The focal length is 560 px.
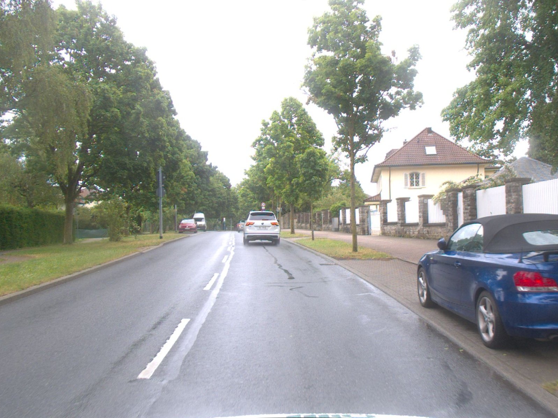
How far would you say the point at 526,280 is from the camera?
563 centimetres

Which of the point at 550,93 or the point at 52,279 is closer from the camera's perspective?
the point at 52,279

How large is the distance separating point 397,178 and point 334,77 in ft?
135

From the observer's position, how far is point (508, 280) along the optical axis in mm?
5905

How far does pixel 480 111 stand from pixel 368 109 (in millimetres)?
6034

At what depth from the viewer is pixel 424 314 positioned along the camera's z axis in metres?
8.30

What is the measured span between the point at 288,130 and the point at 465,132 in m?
18.1

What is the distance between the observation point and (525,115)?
2559 cm

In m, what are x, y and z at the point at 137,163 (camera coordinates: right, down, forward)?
(-6.83, -2.10, 27.58)

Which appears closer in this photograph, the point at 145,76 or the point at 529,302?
the point at 529,302

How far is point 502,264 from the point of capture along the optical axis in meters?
6.03

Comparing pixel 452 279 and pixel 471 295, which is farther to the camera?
pixel 452 279

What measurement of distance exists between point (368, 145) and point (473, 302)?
13626 millimetres

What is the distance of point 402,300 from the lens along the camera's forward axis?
959 centimetres

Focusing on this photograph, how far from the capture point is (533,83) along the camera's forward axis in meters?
22.2

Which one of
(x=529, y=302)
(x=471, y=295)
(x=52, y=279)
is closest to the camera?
(x=529, y=302)

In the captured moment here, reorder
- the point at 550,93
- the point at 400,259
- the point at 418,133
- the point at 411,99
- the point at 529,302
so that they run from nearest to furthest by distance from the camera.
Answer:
the point at 529,302 → the point at 400,259 → the point at 411,99 → the point at 550,93 → the point at 418,133

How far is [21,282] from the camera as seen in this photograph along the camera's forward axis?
11.1 metres

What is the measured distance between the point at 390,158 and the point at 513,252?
2168 inches

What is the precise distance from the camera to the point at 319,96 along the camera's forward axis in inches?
769

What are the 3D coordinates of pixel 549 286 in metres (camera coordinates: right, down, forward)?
(2.65, 0.72, 5.42)

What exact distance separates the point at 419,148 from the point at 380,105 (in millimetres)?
42639

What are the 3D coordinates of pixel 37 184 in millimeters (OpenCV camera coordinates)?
(-16848, -1629, 39964)
